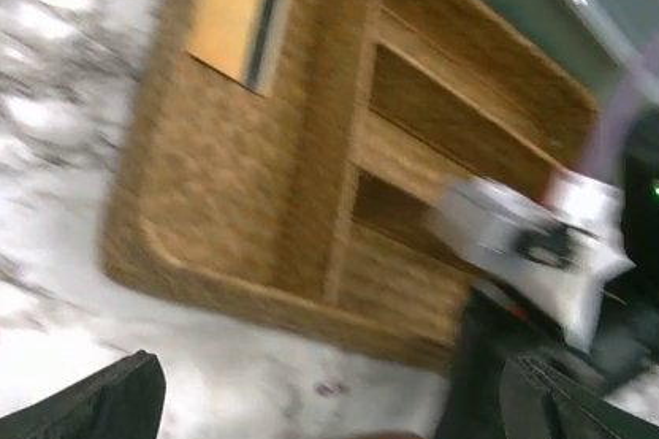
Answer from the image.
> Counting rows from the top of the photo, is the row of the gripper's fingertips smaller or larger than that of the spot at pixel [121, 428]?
smaller
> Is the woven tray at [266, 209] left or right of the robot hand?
left
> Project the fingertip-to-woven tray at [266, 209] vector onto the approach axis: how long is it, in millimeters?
190 mm
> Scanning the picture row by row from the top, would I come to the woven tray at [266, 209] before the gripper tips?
yes
